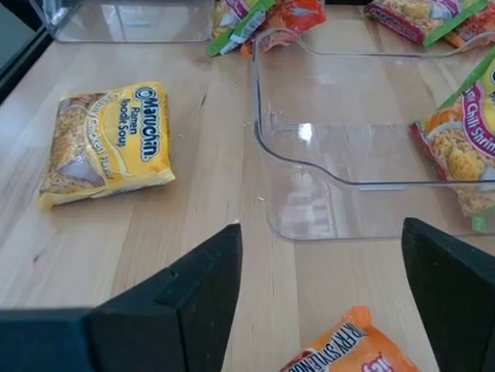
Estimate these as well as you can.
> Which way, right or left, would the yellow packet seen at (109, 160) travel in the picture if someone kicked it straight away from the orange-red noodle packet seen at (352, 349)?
left
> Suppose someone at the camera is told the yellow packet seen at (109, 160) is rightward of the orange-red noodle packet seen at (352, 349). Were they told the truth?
no
